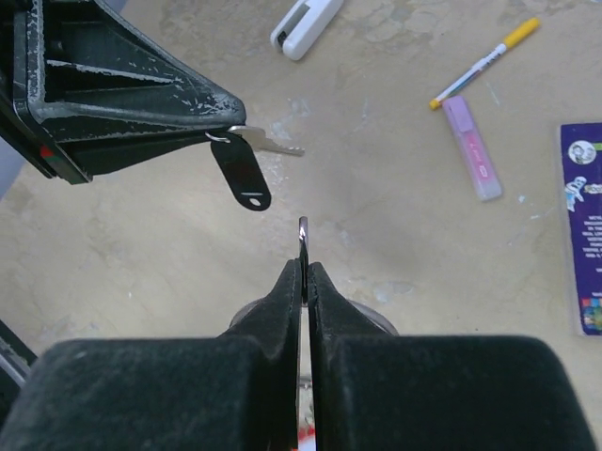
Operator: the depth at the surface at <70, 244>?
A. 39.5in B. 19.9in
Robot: B
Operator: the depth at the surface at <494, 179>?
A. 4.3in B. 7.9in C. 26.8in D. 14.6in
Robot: D
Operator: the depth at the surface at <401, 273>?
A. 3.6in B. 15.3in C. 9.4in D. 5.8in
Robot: B
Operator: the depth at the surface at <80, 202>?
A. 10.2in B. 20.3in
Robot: B
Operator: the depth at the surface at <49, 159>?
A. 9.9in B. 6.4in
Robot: B
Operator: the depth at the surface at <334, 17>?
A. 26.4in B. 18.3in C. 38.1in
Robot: B
